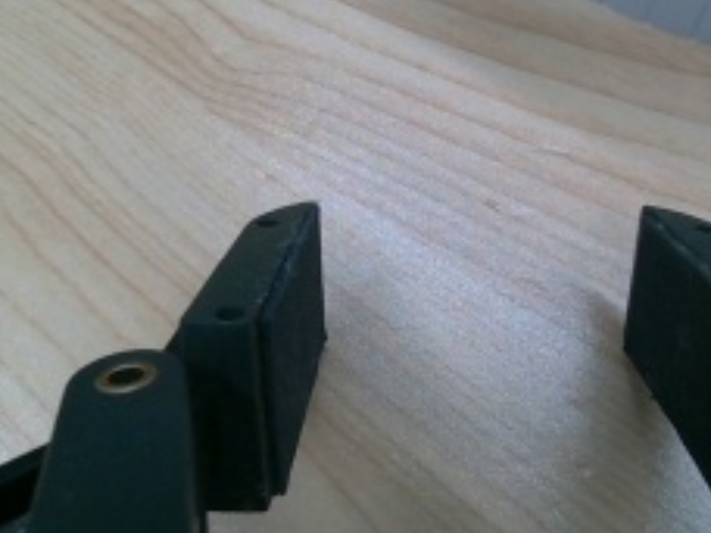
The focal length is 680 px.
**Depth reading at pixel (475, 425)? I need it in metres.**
Approximately 0.101 m.

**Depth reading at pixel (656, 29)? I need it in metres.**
Approximately 0.135 m.

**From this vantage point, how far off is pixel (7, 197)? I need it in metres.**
Approximately 0.127 m.

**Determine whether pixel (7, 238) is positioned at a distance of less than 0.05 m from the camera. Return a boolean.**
False

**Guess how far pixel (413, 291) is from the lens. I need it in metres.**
Approximately 0.112 m.

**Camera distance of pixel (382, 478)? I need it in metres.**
Approximately 0.099 m.

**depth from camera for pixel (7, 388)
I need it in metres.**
Approximately 0.110 m.

